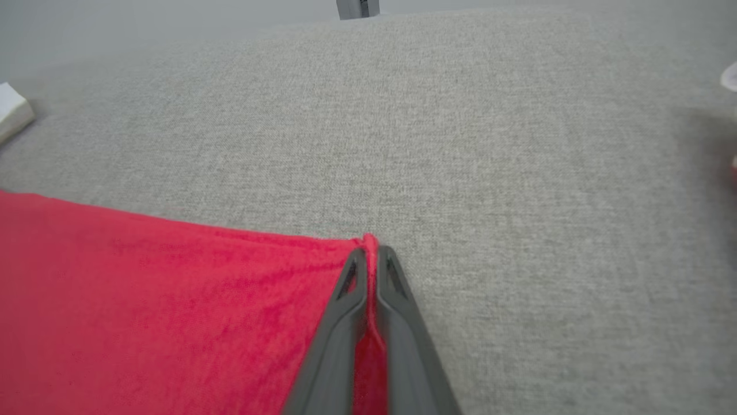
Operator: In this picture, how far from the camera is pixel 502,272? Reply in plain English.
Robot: Measured from the camera, pixel 502,272 is 92mm away.
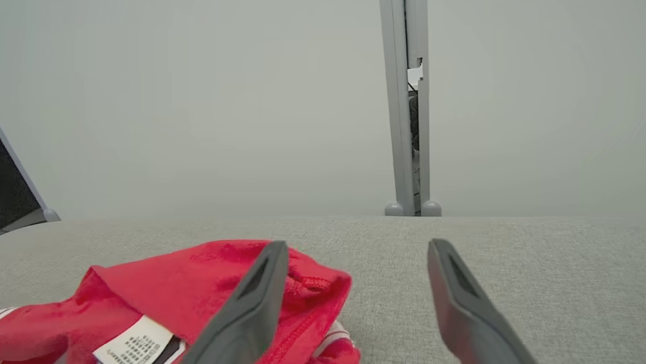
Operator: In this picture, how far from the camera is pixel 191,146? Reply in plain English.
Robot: Measured from the camera, pixel 191,146 is 799mm away.
